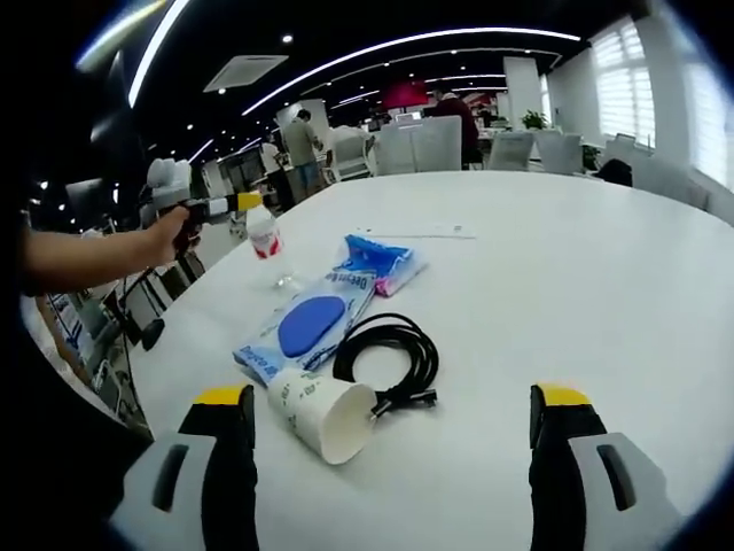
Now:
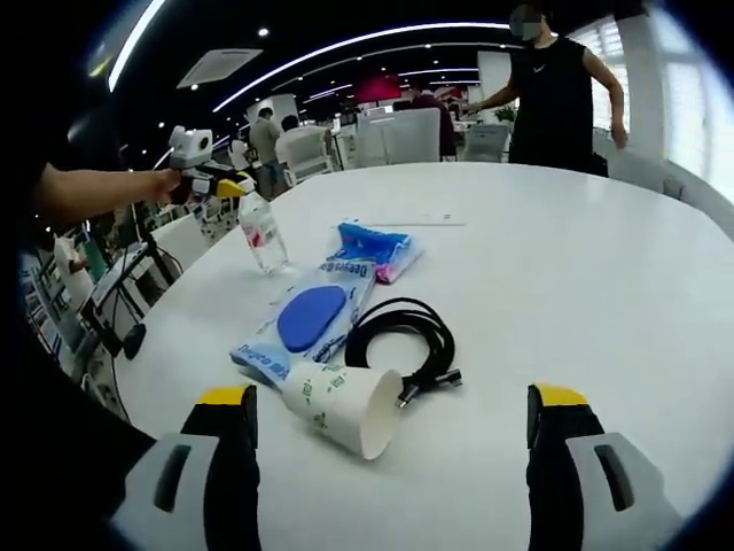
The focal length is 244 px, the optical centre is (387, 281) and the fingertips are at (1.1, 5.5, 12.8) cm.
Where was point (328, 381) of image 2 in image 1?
[302, 388]
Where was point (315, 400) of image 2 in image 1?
[290, 403]
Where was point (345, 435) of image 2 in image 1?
[313, 440]
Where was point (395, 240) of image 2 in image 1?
[395, 254]
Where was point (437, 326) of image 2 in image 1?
[421, 340]
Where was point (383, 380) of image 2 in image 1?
[348, 394]
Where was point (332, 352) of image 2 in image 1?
[321, 361]
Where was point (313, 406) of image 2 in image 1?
[288, 409]
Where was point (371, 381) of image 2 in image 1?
[336, 394]
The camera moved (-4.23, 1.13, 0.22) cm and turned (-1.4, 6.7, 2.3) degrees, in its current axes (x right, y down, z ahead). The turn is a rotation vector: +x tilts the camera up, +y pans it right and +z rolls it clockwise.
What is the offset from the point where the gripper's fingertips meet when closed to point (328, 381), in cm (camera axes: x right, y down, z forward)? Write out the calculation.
Same point in image 1: (302, 388)
Lens distortion: too large to triangulate
Estimated depth ≈ 16.8 cm
Right of the camera ≈ -4.4 cm
Down from the camera ≈ 7.5 cm
From the fingertips = (right, down, depth) - fingertips = (-4.4, 7.5, 16.8) - (1.1, 5.5, 12.8) = (-5.5, 2.0, 4.0) cm
Between the fingers? no
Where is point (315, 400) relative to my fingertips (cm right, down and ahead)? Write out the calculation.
Same point in image 1: (290, 403)
Lens distortion: too large to triangulate
Estimated depth ≈ 16.1 cm
Right of the camera ≈ -5.4 cm
Down from the camera ≈ 8.8 cm
From the fingertips = (right, down, depth) - fingertips = (-5.4, 8.8, 16.1) - (1.1, 5.5, 12.8) = (-6.5, 3.3, 3.3) cm
Between the fingers? no
